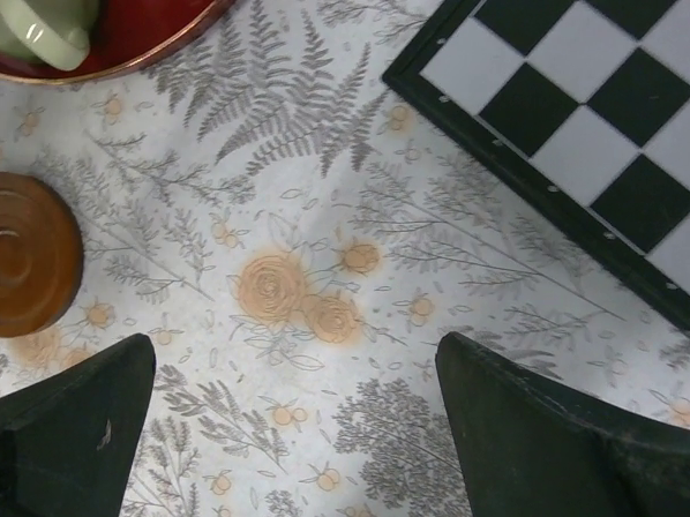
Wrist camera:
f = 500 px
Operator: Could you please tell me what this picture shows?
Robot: Two dark gripper fingers reach over a surface with a floral and fern pattern, with part of a checkered board at the upper right, a brown round object at the left, and a pale green item in a red dish or tray at the upper left.
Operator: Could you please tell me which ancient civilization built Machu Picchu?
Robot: Machu Picchu was built by the Inca civilization.
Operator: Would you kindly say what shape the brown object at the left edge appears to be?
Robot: Round
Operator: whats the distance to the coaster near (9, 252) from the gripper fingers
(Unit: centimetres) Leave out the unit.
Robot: 26.6
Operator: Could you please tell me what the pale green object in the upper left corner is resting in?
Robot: A red dish or tray
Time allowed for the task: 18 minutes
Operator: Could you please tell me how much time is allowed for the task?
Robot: 18 minutes
